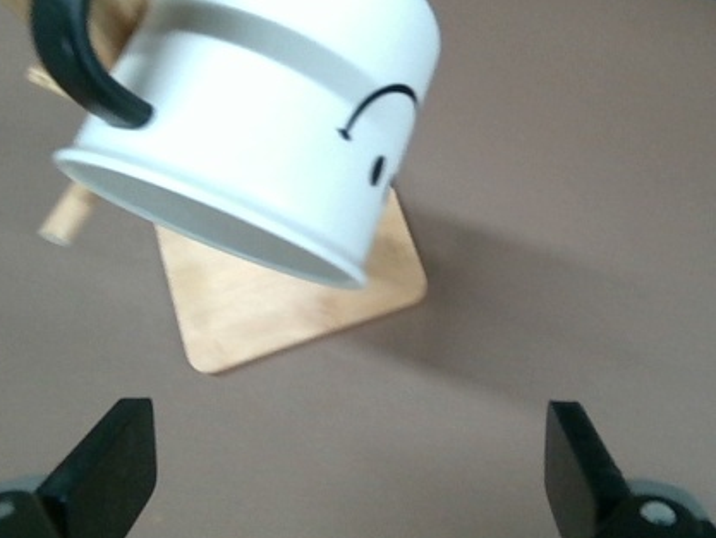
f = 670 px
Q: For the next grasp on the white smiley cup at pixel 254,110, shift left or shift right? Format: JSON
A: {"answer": "left"}
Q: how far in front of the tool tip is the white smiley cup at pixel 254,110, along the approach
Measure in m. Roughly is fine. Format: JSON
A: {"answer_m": 0.01}
